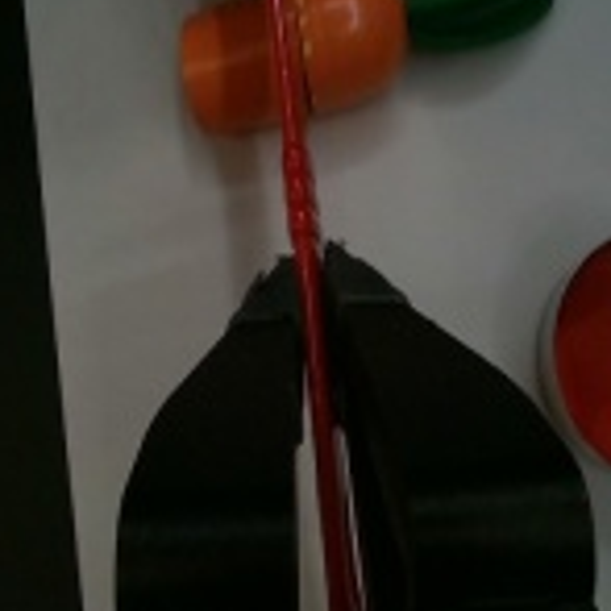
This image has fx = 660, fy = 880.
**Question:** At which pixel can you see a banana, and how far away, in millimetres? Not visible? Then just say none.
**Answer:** none

**Question:** How much distance separates the camera from the spot at (342, 164)? In millimetres, please. A rough figure will do.
**Answer:** about 245 mm

**Question:** If I drew a straight line from the spot at (22, 2) to the spot at (230, 176), how long would it be? In millimetres, please. A rough figure will do.
**Answer:** about 119 mm

**Question:** How far is the white board located at (126, 380) from where the picture was taken? In millimetres, please. A rough figure will do. Not visible? Then just say none.
**Answer:** about 248 mm

